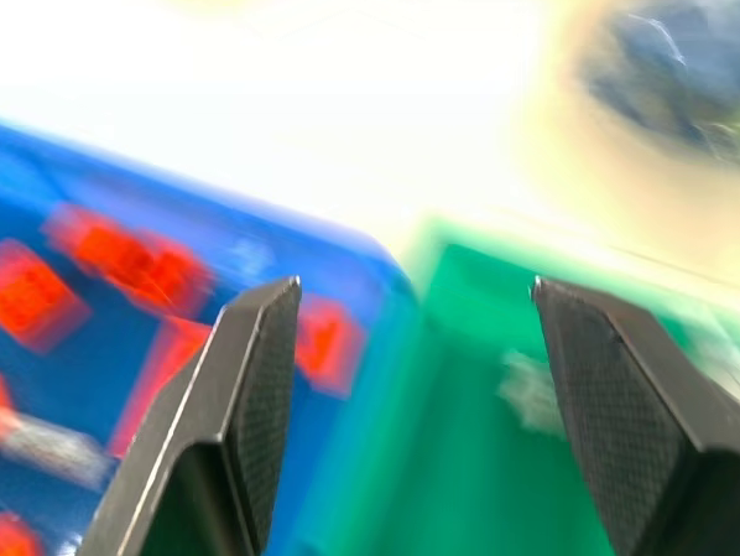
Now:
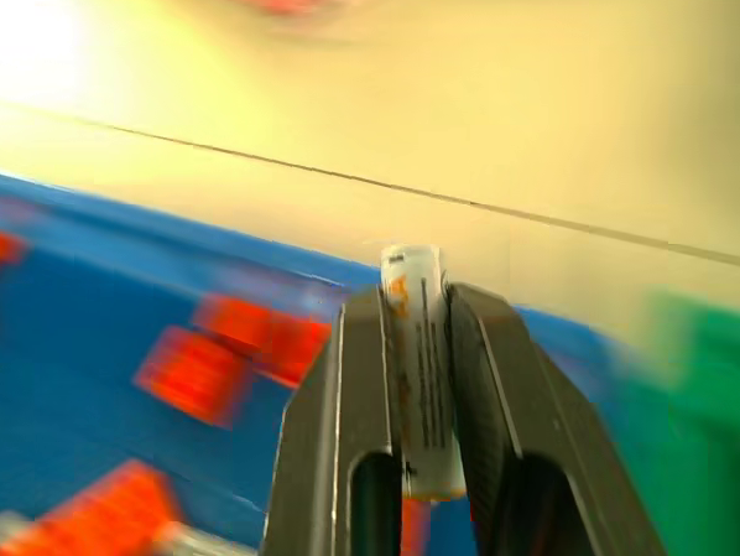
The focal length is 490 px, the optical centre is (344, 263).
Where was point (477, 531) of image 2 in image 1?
on the gripper
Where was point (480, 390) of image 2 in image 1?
on the gripper
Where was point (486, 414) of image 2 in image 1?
on the gripper
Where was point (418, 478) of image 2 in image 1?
moved
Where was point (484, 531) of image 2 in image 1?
on the gripper
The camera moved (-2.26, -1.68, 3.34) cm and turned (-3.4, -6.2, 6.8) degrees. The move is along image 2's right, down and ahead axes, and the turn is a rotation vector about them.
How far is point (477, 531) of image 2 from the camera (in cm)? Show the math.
In image 1: it moves with the camera, so can't triangulate
Depth by eye: about 7.0 cm
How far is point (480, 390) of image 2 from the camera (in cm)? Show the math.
In image 1: it moves with the camera, so can't triangulate
Depth by eye: about 6.8 cm
